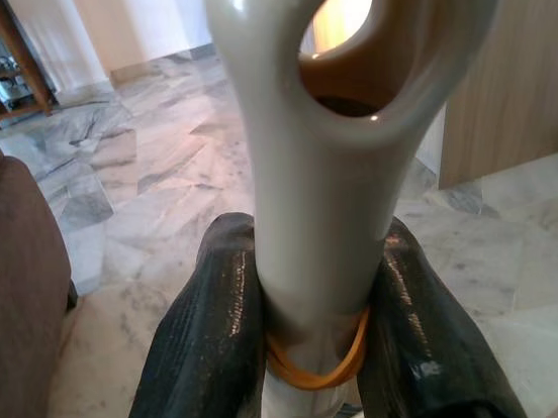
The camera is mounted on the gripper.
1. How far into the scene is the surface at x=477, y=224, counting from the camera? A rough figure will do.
45 inches or so.
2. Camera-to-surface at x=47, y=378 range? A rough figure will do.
About 33 inches from the camera.
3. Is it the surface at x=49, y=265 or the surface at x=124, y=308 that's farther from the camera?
The surface at x=124, y=308, by depth.
